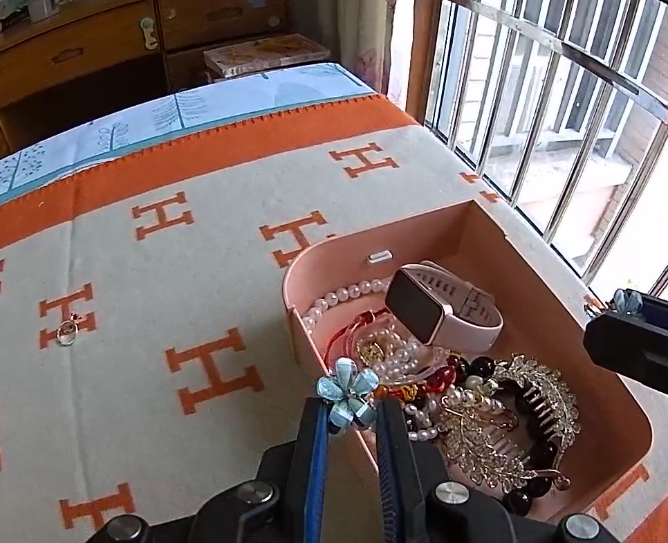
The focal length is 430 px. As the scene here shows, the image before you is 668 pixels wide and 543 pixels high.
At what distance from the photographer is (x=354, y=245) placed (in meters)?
0.23

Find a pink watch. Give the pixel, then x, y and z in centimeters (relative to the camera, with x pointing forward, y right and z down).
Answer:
(442,304), at (19.5, 5.1, 1.5)

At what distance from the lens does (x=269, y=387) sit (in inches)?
8.57

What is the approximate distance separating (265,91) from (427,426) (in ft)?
1.36

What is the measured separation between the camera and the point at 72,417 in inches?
7.85

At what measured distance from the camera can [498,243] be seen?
23.5 cm

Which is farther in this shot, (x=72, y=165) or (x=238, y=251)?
(x=72, y=165)

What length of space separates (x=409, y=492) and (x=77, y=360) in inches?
9.01

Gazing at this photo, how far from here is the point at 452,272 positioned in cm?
27.1

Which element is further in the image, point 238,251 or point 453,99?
point 453,99

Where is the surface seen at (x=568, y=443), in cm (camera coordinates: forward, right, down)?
(17.0, 11.4, 8.1)

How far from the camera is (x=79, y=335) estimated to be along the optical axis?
0.24 metres

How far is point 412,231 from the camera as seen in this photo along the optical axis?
9.59 inches

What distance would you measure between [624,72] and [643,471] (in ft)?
1.86

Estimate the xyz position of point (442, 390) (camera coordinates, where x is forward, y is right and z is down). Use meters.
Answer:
(0.192, 0.051, 0.056)

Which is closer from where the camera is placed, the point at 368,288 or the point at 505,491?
the point at 505,491

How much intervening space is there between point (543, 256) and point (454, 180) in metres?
0.10

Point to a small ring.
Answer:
(68, 330)

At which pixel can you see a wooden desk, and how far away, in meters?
(70, 43), 0.799 meters

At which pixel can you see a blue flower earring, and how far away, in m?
[345,393], 0.124 m

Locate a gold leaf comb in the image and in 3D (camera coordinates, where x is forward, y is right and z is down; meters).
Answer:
(518, 425), at (0.190, 0.093, 0.076)

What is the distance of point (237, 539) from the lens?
0.06 meters

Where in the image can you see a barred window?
(658,77)
